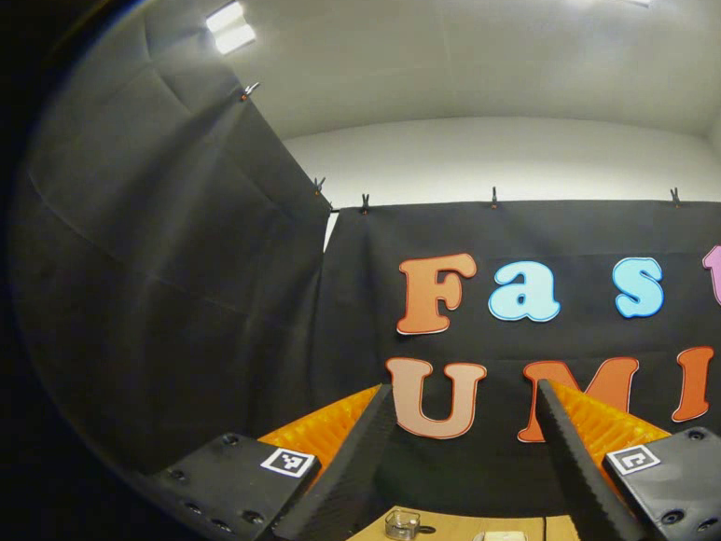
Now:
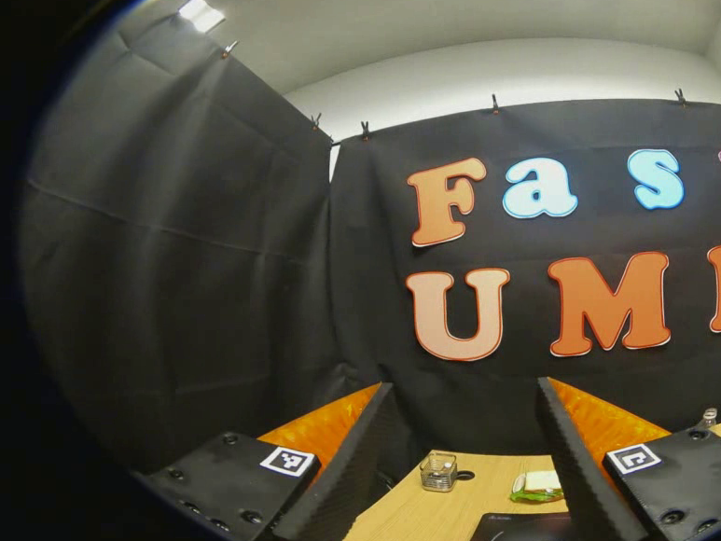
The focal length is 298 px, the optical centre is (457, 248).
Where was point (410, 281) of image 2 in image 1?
[391, 363]
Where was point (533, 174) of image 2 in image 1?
[521, 278]
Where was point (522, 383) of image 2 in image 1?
[487, 461]
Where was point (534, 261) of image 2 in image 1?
[512, 361]
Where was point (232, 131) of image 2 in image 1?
[239, 189]
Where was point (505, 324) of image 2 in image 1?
[477, 411]
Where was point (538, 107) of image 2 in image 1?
[535, 206]
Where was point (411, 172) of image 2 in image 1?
[404, 258]
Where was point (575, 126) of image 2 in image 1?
[568, 230]
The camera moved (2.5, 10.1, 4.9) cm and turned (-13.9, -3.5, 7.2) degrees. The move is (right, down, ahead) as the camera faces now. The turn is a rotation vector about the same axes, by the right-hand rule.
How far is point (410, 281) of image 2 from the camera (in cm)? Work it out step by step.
Same point in image 1: (391, 363)
Lens distortion: too large to triangulate
Estimated depth: about 89.9 cm
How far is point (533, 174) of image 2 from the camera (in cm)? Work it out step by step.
Same point in image 1: (521, 278)
Lens distortion: too large to triangulate
Estimated depth: about 84.9 cm
